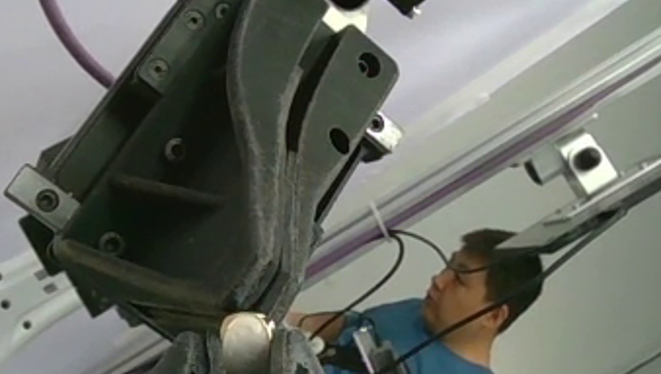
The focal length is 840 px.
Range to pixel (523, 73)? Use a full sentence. From the lens, pixel (523, 73) is about 93 centimeters away.
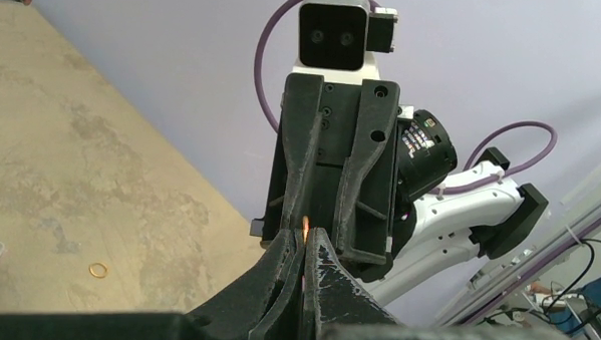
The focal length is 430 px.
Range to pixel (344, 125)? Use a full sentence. From the lens, pixel (344, 125) is about 25 centimeters away.
